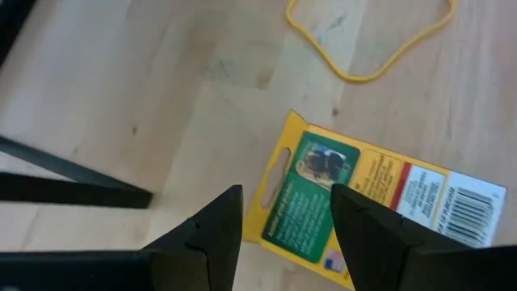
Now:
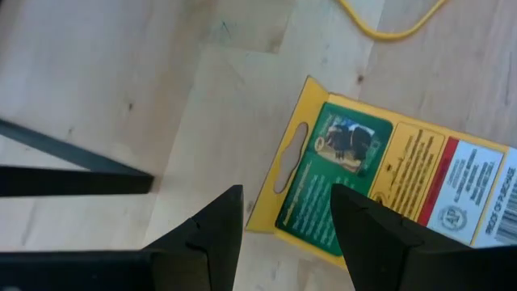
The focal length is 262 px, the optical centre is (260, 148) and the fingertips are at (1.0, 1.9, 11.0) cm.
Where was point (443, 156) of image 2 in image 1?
[400, 177]
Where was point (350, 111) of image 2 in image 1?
[326, 139]
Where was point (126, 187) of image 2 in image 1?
[127, 200]
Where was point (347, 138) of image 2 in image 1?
[323, 161]
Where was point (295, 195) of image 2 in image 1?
[279, 209]
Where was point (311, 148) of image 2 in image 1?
[293, 169]
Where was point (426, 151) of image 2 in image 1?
[386, 173]
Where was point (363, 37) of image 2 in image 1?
[336, 79]
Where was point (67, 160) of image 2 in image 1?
[68, 177]
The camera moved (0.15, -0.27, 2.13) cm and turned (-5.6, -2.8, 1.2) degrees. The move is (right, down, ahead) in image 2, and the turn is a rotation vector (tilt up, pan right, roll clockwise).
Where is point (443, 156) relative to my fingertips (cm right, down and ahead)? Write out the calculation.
Match in image 1: (400, 177)
Lens distortion: small
Corrected for the turn = (400, 177) rotated by (5.6, 2.8, -1.2) degrees = (416, 149)
Disparity in x = 416 − 443 = -27 px
Pixels from centre = 416 − 260 = 156 px
Depth = (focal length × move right − pixels from centre × move ahead) / disparity = (262 × 0.15 − 156 × 2.13) / (-27) = (39.3 − 332.28) / (-27) = -292.98 / (-27) = 10.9 cm
Right of the camera = (x − centre x) × depth / focal length = (443 − 260) × 10.9 / 262 = 7.6 cm
Down from the camera = (y − centre y) × depth / focal length = (156 − 148) × 10.9 / 262 = 0.3 cm
Offset = (right, down, depth) − fingertips = (7.6, 0.3, 10.9) − (1.0, 1.9, 11.0) = (6.6, -1.6, -0.1) cm
If I closed now, would that point be between the fingertips? no
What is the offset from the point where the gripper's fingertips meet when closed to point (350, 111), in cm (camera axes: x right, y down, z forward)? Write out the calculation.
Match in image 1: (326, 139)
Lens distortion: small, but the point shifts too little to triangulate reliably
Depth ≈ 12.0 cm
Right of the camera = (x − centre x) × depth / focal length = (350 − 260) × 12.0 / 262 = 4.1 cm
Down from the camera = (y − centre y) × depth / focal length = (111 − 148) × 12.0 / 262 = -1.7 cm
Offset = (right, down, depth) − fingertips = (4.1, -1.7, 12.0) − (1.0, 1.9, 11.0) = (3.1, -3.6, 1.0) cm
If I closed now, would that point be between the fingertips? no
